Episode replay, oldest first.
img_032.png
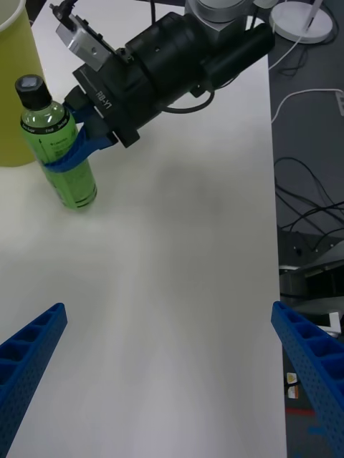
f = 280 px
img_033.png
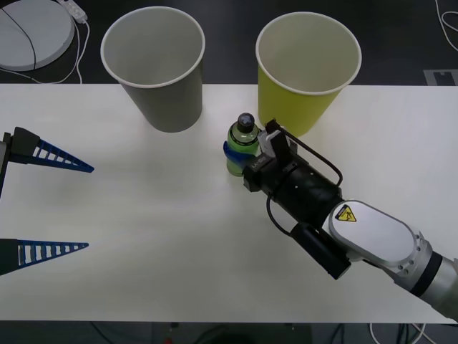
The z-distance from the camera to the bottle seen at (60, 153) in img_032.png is 333 millimetres.
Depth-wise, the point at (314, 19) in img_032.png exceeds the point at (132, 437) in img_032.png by 1751 millimetres.
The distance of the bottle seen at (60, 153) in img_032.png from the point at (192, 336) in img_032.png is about 289 millimetres.
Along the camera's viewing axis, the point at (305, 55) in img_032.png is 1999 millimetres out.
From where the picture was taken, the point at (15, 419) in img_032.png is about 106 millimetres away.
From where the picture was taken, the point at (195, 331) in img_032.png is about 383 millimetres away.
